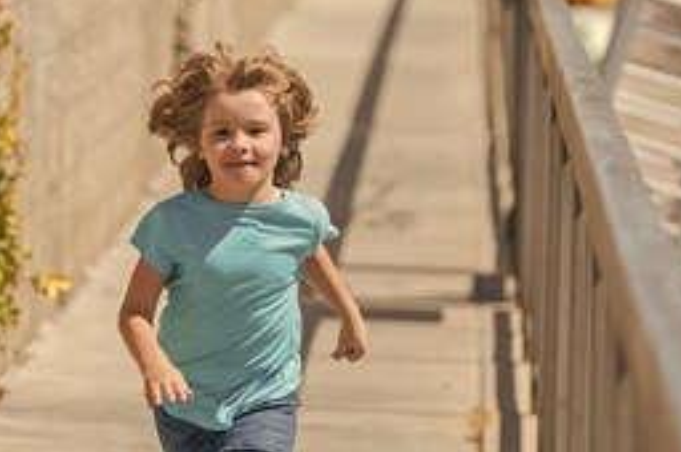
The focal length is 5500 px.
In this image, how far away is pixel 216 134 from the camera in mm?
10300

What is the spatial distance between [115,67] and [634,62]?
3.19 m

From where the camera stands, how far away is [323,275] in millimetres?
10776

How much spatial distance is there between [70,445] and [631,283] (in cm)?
849

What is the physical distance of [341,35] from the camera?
41.8 m

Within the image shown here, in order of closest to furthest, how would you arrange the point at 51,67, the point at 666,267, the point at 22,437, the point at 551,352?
the point at 666,267 < the point at 551,352 < the point at 22,437 < the point at 51,67

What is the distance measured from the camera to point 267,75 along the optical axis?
10315mm

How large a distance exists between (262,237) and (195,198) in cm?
15

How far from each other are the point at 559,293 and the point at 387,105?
21113 millimetres

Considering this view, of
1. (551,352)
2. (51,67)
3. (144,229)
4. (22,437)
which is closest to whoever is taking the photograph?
(144,229)

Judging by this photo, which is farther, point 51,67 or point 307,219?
point 51,67

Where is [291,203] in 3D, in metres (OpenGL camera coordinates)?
(-0.09, 0.04, -10.53)

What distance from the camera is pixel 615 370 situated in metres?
8.12

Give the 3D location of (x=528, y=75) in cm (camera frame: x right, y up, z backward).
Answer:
(71, 57, -2086)

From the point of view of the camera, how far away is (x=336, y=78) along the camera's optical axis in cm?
3634

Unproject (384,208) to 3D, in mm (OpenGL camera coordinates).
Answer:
(202, 79, -25269)

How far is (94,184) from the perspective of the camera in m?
21.2

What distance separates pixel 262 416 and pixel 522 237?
31.1 feet

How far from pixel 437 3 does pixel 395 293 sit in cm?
2697

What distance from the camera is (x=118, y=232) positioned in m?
22.9

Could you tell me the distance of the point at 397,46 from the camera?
40667 millimetres

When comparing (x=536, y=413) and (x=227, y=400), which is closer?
(x=227, y=400)
